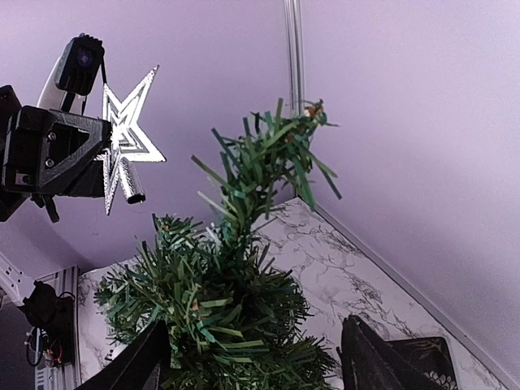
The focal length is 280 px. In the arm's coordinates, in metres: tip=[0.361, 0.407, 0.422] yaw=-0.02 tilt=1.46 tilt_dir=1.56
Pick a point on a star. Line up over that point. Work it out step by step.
Star: pixel (131, 144)
Spot straight below the gripper: (264, 381)
Offset right in the image ≈ -0.067 m
Offset up in the image ≈ 0.090 m
Image right, in the arm's axes = (cos(yaw), sin(yaw)) = (cos(-0.02), sin(-0.02)) = (1.000, -0.020)
Image up, in the arm's axes = (-sin(yaw), cos(yaw)) = (0.020, 1.000)
Move = offset right * image right + offset up * image up = -0.067 * (1.000, -0.020) + 0.090 * (0.020, 1.000) = (-0.065, 0.091) m
Goal = tip + move = (0.361, 0.407) + (-0.065, 0.091) = (0.296, 0.498) m
Length of the move = sqrt((-0.065)^2 + 0.091^2) = 0.112 m
Lined up before moving (within 0.02 m)? 0.112 >= 0.02, so no
